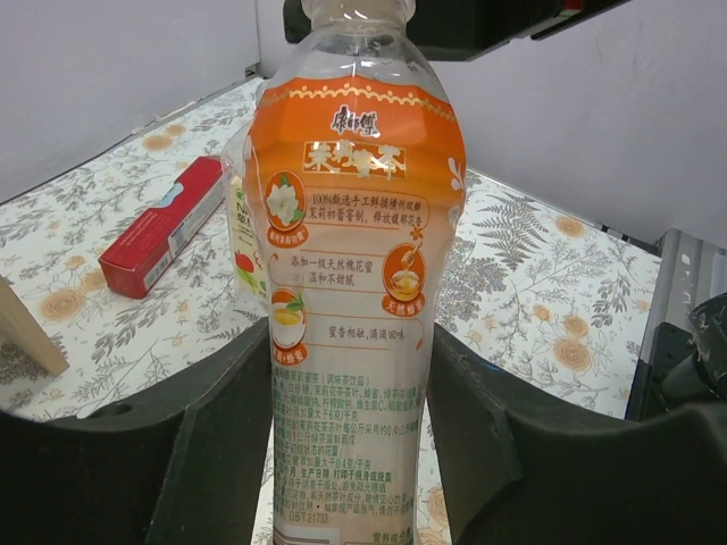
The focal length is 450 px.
1. Of the spot at (93, 250) and the orange bottle @ (358, 285), which one is farther from the camera?
The farther one is the spot at (93, 250).
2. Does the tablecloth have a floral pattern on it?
Yes, it is printed with flowers and leafy sprigs.
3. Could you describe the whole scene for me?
A clear plastic drink bottle with an orange label covered in Chinese text stands between two dark gripper fingers in the foreground. Behind it, a red box and a partly hidden container with a yellow-green label rest on a pale surface patterned with flowers and leaves. Plain light walls fill the background, and some black equipment shows at the right and top.
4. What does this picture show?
It shows a robotic gripper's dark fingers around a clear, orange-labelled drink bottle, with a red box and another container on the flower-patterned surface behind it.
